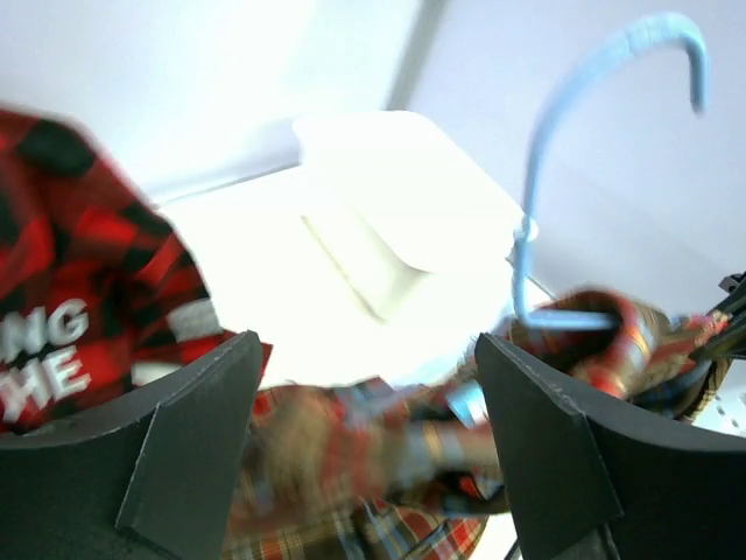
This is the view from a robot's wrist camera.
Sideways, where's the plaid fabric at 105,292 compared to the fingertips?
Left: 23.6 centimetres

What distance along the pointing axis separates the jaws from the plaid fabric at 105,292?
16.7 centimetres

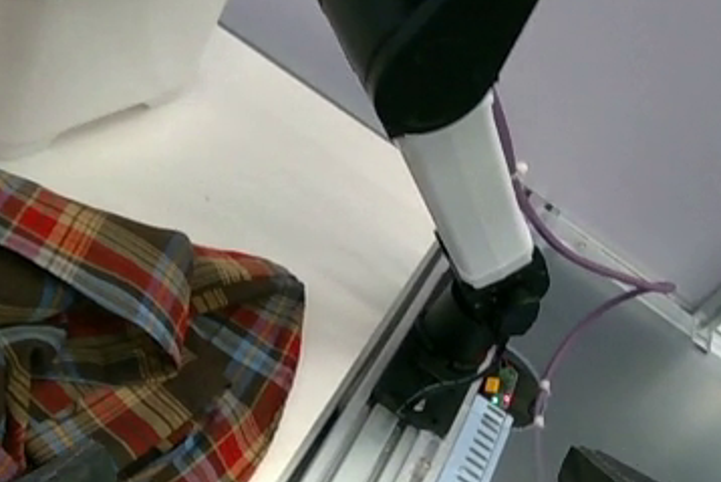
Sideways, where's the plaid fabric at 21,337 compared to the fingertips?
Left: 18.7 centimetres

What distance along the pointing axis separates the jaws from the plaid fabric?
21.6 centimetres

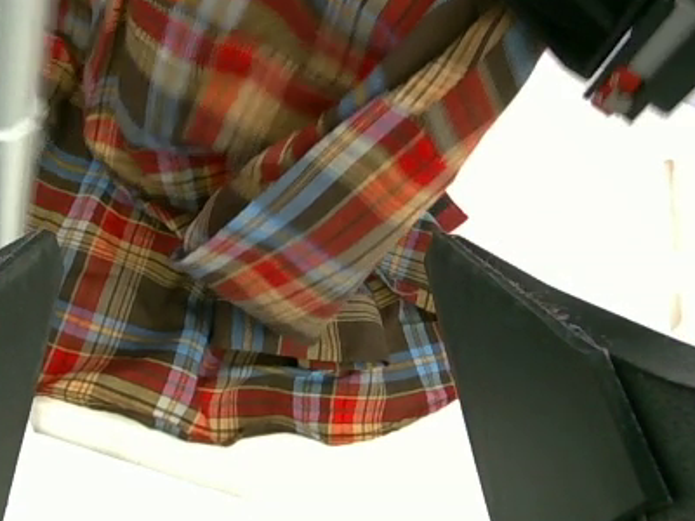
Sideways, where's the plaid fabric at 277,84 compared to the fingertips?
Right: 1.2 centimetres

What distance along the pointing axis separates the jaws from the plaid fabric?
15.8 centimetres

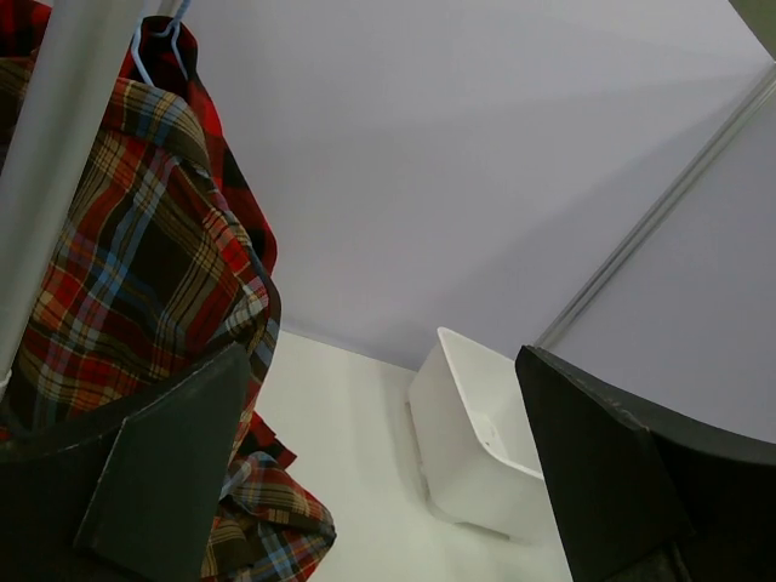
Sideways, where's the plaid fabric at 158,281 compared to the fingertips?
Left: 14.9 centimetres

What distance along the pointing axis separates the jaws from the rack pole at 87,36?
7.1 centimetres

